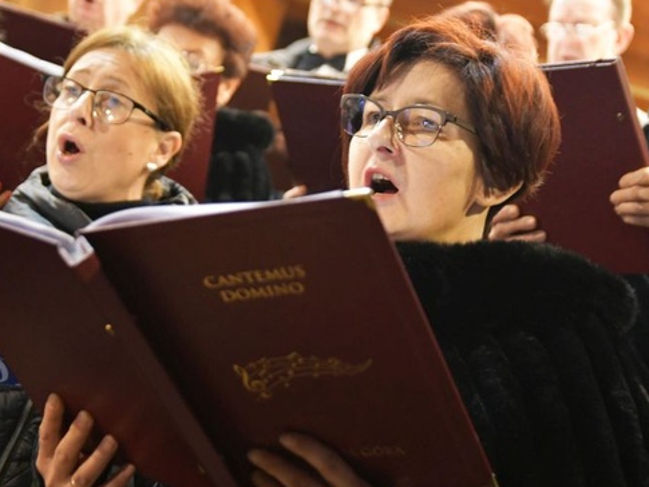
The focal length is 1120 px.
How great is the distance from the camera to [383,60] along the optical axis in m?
1.62

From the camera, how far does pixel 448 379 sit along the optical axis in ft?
3.33

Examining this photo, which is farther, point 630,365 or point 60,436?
point 630,365

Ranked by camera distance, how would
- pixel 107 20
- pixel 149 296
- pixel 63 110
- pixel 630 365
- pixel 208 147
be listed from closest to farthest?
1. pixel 149 296
2. pixel 630 365
3. pixel 63 110
4. pixel 208 147
5. pixel 107 20

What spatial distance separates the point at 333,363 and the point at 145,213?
0.73 feet

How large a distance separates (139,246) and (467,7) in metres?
1.83

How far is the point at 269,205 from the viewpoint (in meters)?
0.93

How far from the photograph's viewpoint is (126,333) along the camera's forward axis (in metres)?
1.04

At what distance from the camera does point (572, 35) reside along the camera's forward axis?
117 inches

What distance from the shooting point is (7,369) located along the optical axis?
4.64 feet

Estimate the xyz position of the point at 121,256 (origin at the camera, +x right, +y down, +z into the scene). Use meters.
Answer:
(-0.18, 0.01, 1.01)

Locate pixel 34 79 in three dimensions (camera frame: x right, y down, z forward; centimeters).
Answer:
(-58, -33, 222)

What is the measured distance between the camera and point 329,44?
3.39m

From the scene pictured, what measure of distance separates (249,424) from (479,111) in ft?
2.08

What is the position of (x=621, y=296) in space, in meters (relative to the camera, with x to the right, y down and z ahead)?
(0.40, 0.07, 1.50)

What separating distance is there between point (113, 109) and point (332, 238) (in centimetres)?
116

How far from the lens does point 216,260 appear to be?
99 cm

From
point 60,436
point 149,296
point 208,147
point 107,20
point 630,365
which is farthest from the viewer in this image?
point 107,20

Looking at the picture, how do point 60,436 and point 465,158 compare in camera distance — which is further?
point 465,158

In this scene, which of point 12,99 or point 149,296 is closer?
point 149,296

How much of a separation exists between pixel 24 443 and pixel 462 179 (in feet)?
2.33

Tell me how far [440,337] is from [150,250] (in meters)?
0.57

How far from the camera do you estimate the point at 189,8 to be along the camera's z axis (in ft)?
9.61
